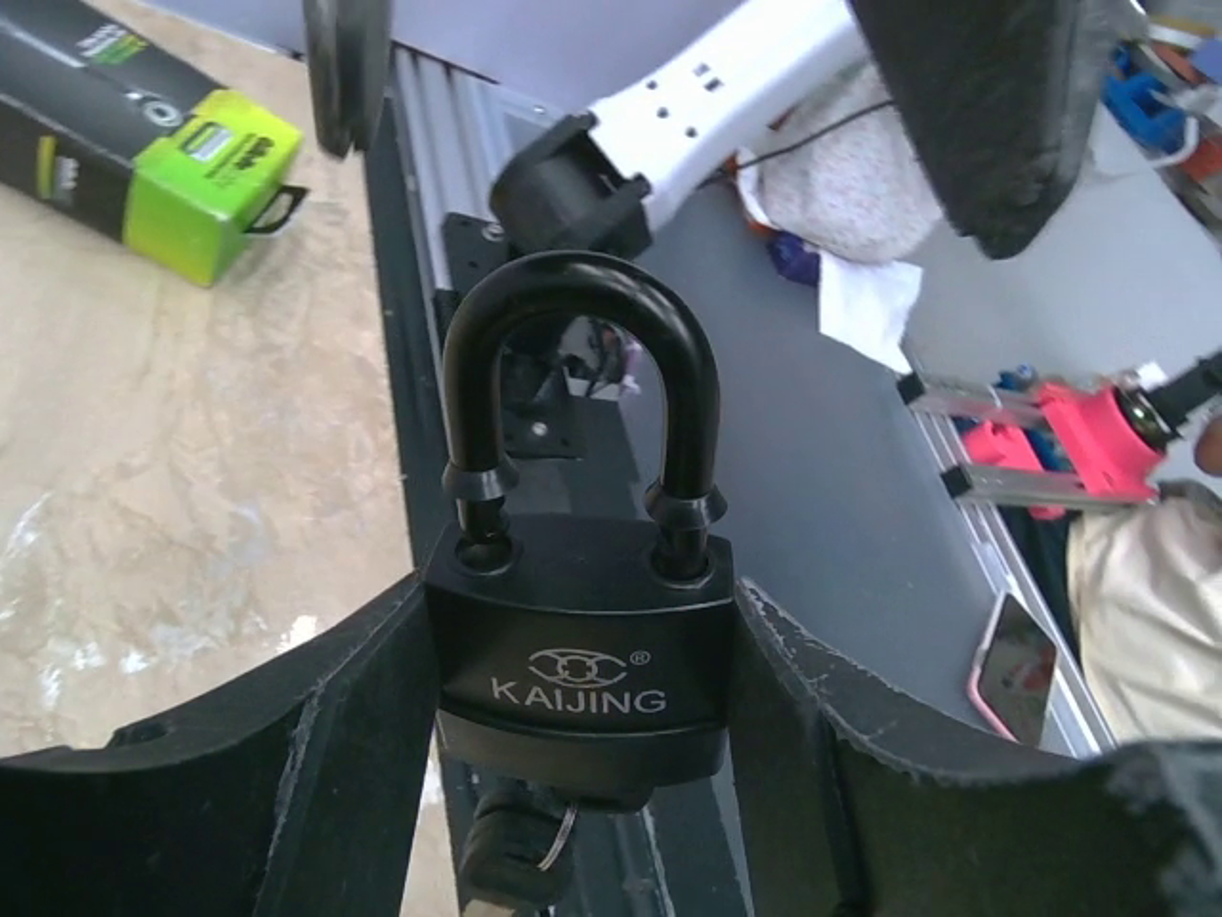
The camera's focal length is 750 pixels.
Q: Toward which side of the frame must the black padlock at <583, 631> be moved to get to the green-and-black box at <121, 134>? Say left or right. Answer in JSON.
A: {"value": "left"}
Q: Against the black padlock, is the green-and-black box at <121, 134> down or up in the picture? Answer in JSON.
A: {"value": "up"}
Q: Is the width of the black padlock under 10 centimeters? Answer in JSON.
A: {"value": true}
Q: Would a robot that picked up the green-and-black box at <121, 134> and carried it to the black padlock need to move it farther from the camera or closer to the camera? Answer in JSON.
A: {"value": "closer"}
